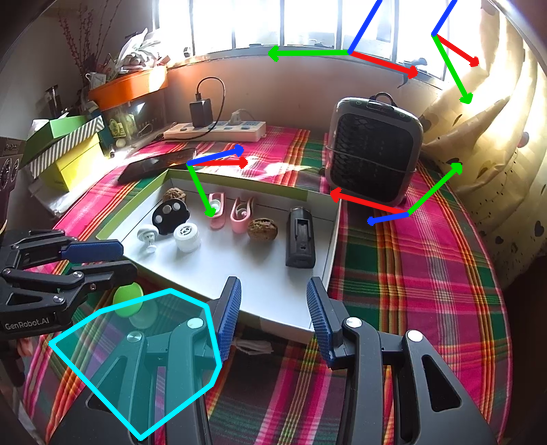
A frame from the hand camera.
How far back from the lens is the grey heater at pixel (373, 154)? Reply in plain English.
Its depth is about 216 mm.
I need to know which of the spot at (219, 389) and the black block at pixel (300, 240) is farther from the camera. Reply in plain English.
The black block at pixel (300, 240) is deeper.
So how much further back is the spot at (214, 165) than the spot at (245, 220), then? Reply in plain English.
By about 121 mm.
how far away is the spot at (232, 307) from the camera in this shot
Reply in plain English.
95 mm or so.
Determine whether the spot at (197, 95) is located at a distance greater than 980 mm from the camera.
no
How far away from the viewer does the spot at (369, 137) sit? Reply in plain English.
Maybe 207 mm.
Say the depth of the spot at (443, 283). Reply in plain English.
Depth: 174 mm.
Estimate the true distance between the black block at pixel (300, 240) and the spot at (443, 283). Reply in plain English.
Roughly 176 mm.
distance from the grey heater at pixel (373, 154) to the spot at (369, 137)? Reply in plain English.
~20 mm
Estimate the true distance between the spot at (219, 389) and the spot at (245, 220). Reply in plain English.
Around 161 mm, point to point.
